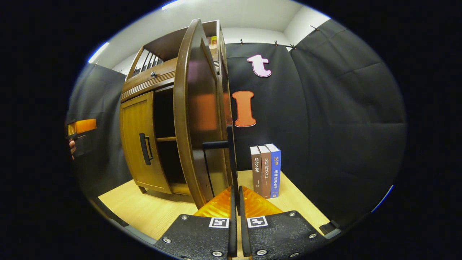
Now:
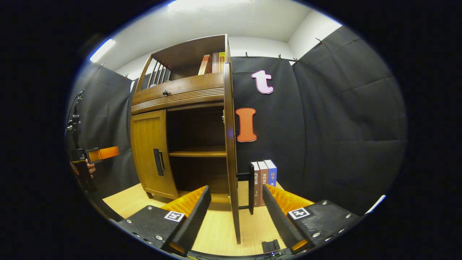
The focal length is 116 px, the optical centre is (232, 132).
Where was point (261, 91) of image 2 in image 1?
[258, 74]
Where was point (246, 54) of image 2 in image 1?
[241, 40]
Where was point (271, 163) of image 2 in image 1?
[273, 147]
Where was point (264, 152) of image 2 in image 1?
[264, 136]
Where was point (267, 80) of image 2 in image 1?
[264, 64]
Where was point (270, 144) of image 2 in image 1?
[271, 128]
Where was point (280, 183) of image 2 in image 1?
[283, 171]
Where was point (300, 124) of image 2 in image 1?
[301, 108]
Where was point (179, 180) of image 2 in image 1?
[171, 170]
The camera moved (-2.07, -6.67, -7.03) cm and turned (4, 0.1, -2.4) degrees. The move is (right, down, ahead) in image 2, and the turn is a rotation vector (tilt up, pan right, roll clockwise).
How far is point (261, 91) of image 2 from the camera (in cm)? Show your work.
In image 1: (258, 74)
Lens distortion: too large to triangulate
Depth ~ 92.6 cm
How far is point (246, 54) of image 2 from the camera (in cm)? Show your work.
In image 1: (241, 40)
Lens distortion: too large to triangulate
Depth ~ 97.8 cm
